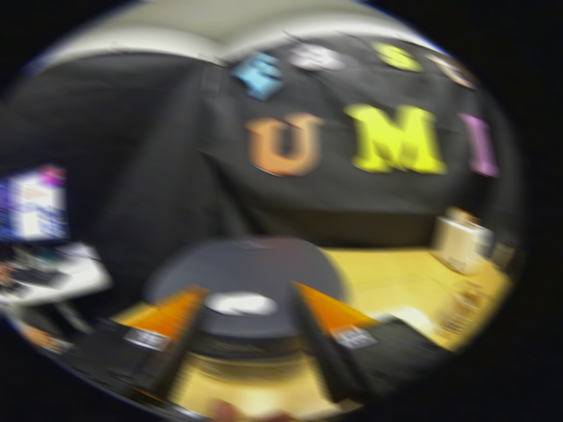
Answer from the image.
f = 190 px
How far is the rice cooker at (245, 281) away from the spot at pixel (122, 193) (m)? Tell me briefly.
0.781 m or so.
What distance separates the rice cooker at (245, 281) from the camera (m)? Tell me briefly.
About 0.172 m.
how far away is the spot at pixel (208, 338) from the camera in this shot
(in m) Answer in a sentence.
I'd say 0.103 m.
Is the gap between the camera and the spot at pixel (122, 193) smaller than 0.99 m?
yes
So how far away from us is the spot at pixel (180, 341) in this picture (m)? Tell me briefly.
0.062 m from the camera.
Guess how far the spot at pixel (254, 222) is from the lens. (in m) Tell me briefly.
Close to 0.811 m.
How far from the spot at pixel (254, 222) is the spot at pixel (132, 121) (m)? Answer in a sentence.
I get 0.796 m.
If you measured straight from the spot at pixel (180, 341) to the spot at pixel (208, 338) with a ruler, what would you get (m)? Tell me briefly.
Somewhere around 0.053 m.
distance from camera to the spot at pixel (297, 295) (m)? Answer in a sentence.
It's 0.134 m away.
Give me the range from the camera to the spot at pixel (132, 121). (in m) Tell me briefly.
0.543 m.
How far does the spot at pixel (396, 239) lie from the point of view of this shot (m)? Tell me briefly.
0.618 m from the camera.
